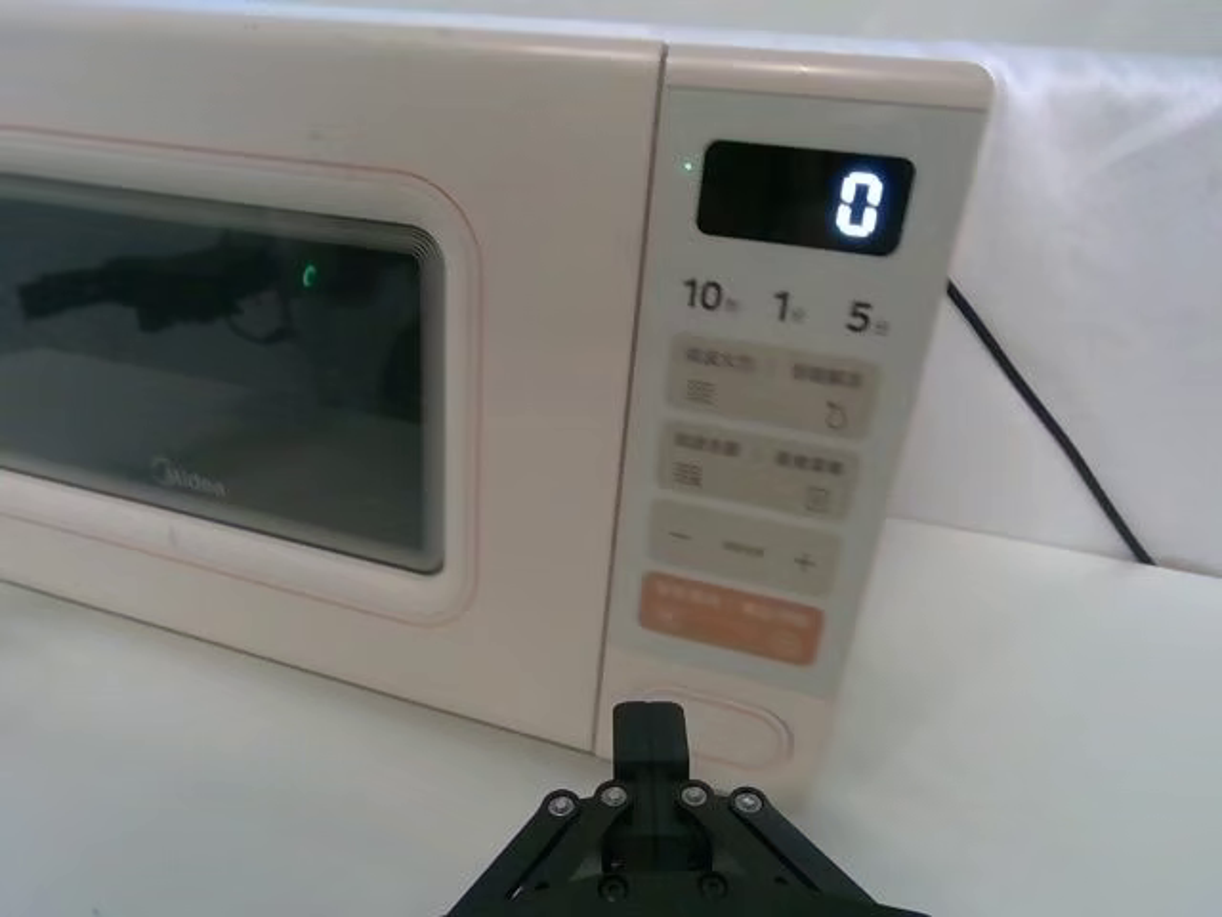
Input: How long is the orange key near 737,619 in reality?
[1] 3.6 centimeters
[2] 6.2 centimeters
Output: [2] 6.2 centimeters
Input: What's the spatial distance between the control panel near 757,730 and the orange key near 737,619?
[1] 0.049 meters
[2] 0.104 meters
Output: [1] 0.049 meters
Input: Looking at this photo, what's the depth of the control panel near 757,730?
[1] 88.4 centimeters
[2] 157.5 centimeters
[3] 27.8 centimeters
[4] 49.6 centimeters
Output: [3] 27.8 centimeters
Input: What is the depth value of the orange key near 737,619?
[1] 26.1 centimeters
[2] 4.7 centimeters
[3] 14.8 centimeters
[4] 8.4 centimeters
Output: [1] 26.1 centimeters
